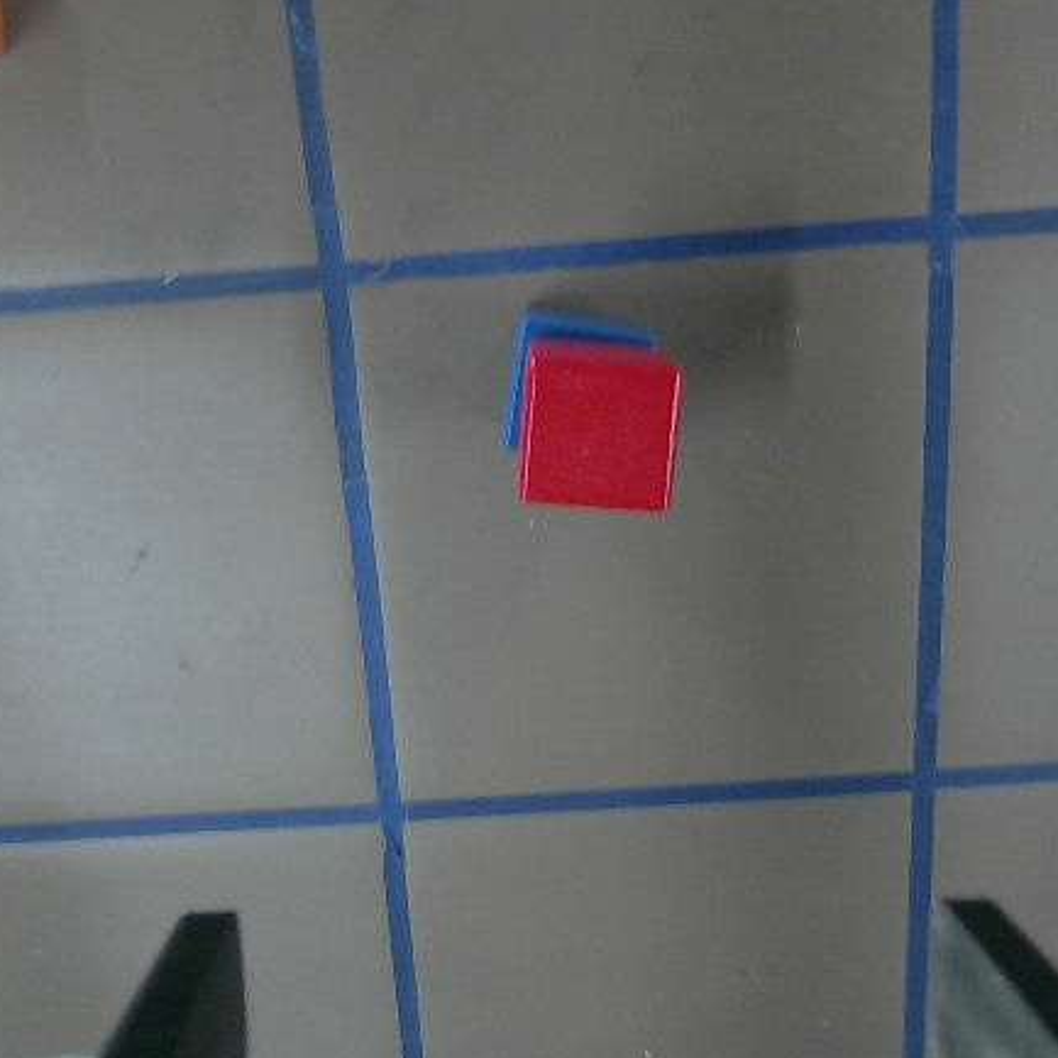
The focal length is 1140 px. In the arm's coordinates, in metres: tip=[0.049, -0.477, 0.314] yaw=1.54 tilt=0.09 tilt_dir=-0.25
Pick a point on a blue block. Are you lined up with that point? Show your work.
Blue block: at (543, 326)
Going straight down, the gripper lands at: (540, 510)
Offset right in the image ≈ 0.002 m
Offset up in the image ≈ 0.077 m
Image right, in the arm's axes = (cos(yaw), sin(yaw)) = (cos(1.54), sin(1.54)) = (0.031, 1.000)
Image up, in the arm's axes = (-sin(yaw), cos(yaw)) = (-1.000, 0.031)
Move = offset right * image right + offset up * image up = 0.002 * (0.031, 1.000) + 0.077 * (-1.000, 0.031) = (-0.077, 0.004) m
New position = tip + move = (0.049, -0.477) + (-0.077, 0.004) = (-0.028, -0.473) m
Distance to move = sqrt((-0.077)^2 + 0.004^2) = 0.077 m
Lined up (within 0.02 m)? 0.077 >= 0.02, so no
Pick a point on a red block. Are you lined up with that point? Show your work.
Red block: at (602, 401)
Going straight down, the gripper lands at: (540, 510)
Offset right in the image ≈ 0.019 m
Offset up in the image ≈ 0.055 m
Image right, in the arm's axes = (cos(yaw), sin(yaw)) = (cos(1.54), sin(1.54)) = (0.031, 1.000)
Image up, in the arm's axes = (-sin(yaw), cos(yaw)) = (-1.000, 0.031)
Move = offset right * image right + offset up * image up = 0.019 * (0.031, 1.000) + 0.055 * (-1.000, 0.031) = (-0.054, 0.021) m
New position = tip + move = (0.049, -0.477) + (-0.054, 0.021) = (-0.005, -0.456) m
Distance to move = sqrt((-0.054)^2 + 0.021^2) = 0.058 m
Lined up (within 0.02 m)? 0.058 >= 0.02, so no
